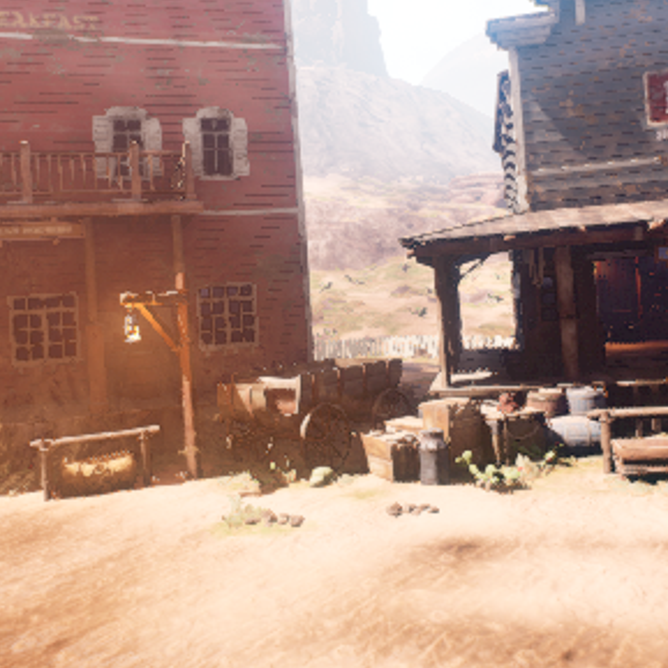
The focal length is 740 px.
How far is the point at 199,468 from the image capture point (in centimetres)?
1235

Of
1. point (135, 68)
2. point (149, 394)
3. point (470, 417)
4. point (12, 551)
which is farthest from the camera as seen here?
point (135, 68)

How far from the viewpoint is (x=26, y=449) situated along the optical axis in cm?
1337

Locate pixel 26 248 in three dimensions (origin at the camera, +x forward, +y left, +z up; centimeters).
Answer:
(1597, 667, 190)

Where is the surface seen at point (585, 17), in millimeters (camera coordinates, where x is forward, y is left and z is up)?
(14369, -5023, 6342)

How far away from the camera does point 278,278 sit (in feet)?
58.2

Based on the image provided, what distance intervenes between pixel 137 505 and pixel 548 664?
696cm

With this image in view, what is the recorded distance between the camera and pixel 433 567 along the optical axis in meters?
7.68

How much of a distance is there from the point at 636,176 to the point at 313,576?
1070cm

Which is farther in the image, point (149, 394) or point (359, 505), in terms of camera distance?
point (149, 394)

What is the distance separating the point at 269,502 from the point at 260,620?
3897 mm

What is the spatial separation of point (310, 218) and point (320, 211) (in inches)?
57.8

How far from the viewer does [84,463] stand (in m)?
11.8

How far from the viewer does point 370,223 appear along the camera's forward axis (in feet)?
189

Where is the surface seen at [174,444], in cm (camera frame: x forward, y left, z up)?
(1427, 304, -207)

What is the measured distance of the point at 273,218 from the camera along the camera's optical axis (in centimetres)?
1769

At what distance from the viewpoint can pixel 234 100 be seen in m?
17.3

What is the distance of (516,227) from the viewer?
13.1m

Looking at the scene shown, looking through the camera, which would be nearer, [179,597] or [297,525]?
[179,597]

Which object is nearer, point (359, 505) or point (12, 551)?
point (12, 551)

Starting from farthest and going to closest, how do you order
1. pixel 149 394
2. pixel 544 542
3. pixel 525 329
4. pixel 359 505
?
pixel 149 394, pixel 525 329, pixel 359 505, pixel 544 542

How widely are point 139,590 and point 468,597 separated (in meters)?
3.25

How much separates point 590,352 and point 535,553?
757 cm
